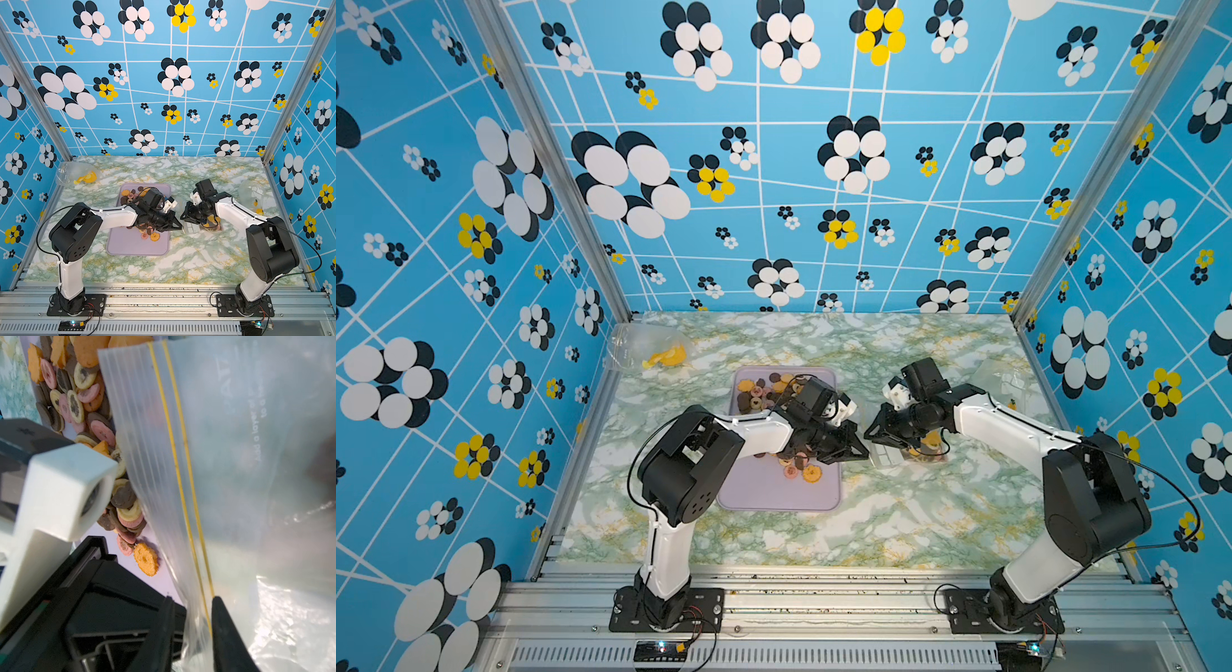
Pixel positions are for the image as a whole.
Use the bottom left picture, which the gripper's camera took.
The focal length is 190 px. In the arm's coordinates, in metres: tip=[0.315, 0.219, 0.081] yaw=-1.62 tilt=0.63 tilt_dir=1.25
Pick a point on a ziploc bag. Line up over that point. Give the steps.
Ziploc bag: pixel (243, 452)
Where the gripper would land: (239, 546)
Offset right in the picture ~ -0.001 m
Offset up in the picture ~ 0.068 m
Picture right, in the arm's axes = (cos(yaw), sin(yaw)) = (cos(-1.62), sin(-1.62)) = (-0.049, -0.999)
Picture up, in the arm's axes = (-sin(yaw), cos(yaw)) = (0.999, -0.049)
Move = offset right * picture right + offset up * picture up = -0.001 * (-0.049, -0.999) + 0.068 * (0.999, -0.049) = (0.068, -0.002) m
Target = tip + move = (0.315, 0.219) + (0.068, -0.002) = (0.383, 0.217) m
Distance to move = sqrt(0.068**2 + (-0.002)**2) = 0.068 m
Lined up already (within 0.02 m)? 0.068 >= 0.02, so no
